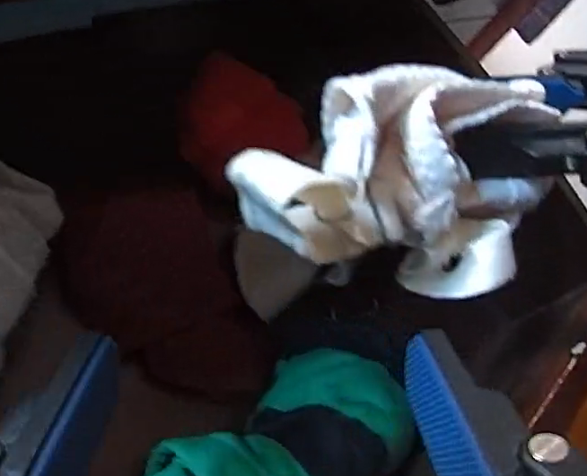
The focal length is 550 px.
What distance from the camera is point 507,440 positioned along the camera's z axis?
78 millimetres

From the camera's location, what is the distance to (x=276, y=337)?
206 mm

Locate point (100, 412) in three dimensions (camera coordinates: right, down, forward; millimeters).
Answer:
(-39, 36, 103)

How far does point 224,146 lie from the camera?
21.3 cm

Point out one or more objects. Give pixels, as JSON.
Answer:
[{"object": "open drawer", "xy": [573, 333]}]

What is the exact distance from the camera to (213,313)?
0.649ft

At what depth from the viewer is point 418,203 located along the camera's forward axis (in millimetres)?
152

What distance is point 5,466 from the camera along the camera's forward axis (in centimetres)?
7.0

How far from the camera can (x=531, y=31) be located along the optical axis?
517 mm

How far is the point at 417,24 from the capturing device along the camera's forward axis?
0.879 feet
